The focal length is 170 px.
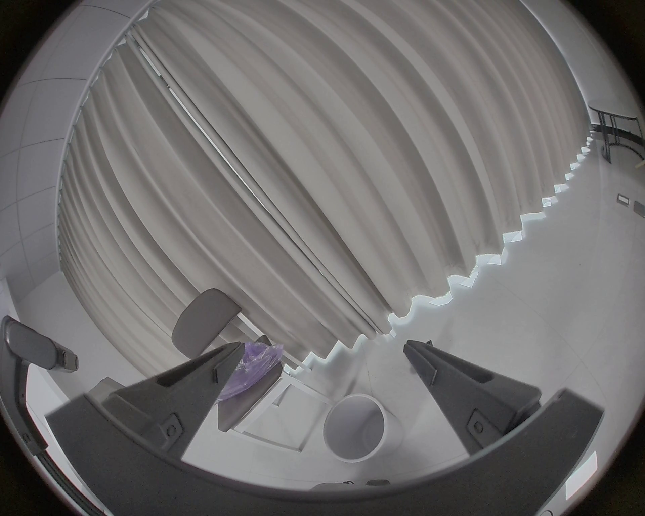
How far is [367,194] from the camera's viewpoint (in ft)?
2.17

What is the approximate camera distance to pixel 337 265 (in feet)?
2.39

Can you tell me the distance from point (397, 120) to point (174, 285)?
1369 mm

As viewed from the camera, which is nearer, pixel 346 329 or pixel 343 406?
pixel 343 406

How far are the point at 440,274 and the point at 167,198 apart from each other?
1352 millimetres

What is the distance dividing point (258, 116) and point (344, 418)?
46.49 inches

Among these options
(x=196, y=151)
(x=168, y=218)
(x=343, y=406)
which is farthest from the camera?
(x=168, y=218)

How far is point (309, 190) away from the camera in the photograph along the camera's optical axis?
638 millimetres

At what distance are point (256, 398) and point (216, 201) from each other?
2.566 feet

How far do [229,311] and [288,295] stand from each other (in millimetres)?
320

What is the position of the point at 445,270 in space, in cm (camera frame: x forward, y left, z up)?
(75.6, -61.4, -6.2)

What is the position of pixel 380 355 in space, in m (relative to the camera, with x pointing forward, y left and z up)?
(0.815, -0.303, -0.508)

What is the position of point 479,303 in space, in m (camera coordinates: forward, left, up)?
(0.631, -0.745, -0.210)

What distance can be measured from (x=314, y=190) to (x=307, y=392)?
81.4cm

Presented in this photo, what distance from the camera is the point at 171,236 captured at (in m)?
0.75

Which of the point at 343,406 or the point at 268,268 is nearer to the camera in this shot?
the point at 343,406

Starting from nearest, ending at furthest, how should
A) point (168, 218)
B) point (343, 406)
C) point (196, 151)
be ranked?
1. point (343, 406)
2. point (196, 151)
3. point (168, 218)

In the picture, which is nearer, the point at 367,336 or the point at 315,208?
the point at 315,208

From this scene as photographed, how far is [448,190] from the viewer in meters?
0.59

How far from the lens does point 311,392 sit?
0.62 meters

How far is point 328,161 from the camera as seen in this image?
1.991 feet

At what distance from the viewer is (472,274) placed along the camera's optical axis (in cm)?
75.8

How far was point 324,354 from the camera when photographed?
3.345 ft
